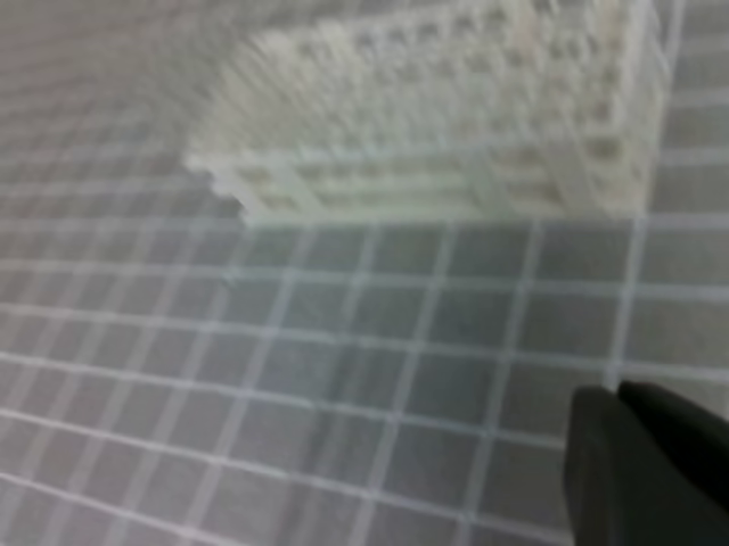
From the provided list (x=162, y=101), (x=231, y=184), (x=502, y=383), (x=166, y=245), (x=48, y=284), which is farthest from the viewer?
(x=162, y=101)

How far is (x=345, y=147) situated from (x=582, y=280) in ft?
0.435

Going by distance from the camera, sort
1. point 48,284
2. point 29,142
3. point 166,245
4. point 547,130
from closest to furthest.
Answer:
point 547,130 → point 166,245 → point 48,284 → point 29,142

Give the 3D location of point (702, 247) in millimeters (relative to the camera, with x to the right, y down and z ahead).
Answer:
(156, -20, 311)

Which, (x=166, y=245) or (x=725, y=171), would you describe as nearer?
(x=725, y=171)

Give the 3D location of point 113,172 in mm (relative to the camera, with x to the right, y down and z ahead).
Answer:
(-191, -97, 559)

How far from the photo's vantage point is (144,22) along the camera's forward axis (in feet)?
2.184

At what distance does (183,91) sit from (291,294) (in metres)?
0.256

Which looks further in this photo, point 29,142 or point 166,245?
point 29,142

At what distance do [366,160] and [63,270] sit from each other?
28.7cm

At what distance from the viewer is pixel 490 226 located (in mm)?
367

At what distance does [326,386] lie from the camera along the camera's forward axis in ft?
1.195

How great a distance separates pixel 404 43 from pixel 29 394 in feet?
1.087

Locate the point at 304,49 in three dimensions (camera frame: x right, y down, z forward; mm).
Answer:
(-28, -145, 416)

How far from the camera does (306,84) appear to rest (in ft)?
1.319

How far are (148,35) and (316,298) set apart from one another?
387mm

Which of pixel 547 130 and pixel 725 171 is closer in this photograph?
pixel 547 130

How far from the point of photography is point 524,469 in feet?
0.976

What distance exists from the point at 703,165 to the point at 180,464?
30.7 centimetres

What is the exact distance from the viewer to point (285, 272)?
418 mm

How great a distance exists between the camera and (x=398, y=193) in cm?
38.2

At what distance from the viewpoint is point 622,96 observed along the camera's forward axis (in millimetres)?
289

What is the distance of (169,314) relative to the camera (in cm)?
44.6
